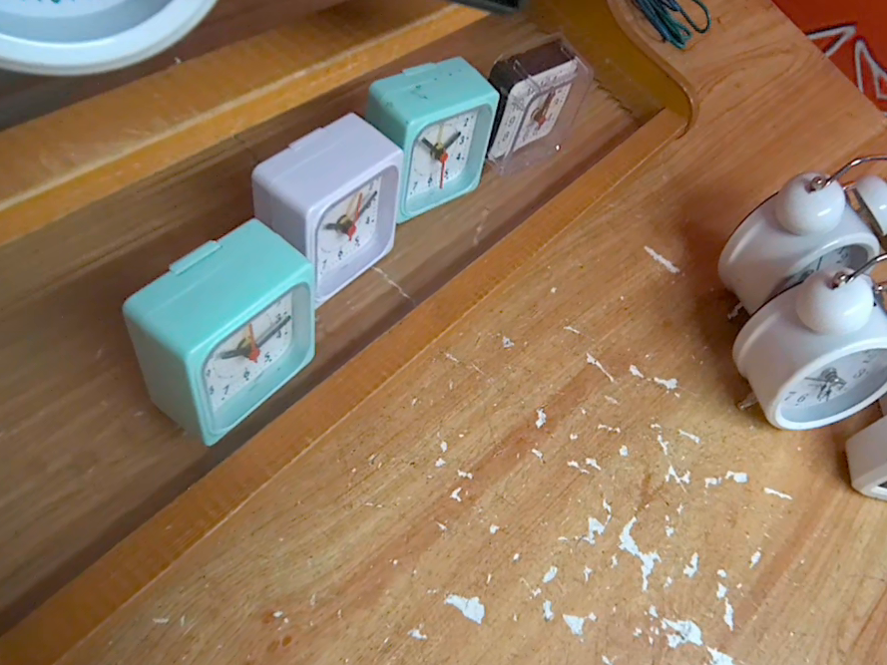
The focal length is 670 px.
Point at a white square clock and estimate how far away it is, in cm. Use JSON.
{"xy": [329, 179], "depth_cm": 27.3}
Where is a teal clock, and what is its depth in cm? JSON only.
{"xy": [222, 321], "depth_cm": 23.0}
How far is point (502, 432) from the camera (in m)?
0.343
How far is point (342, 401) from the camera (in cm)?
29.3
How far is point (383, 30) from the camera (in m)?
0.207
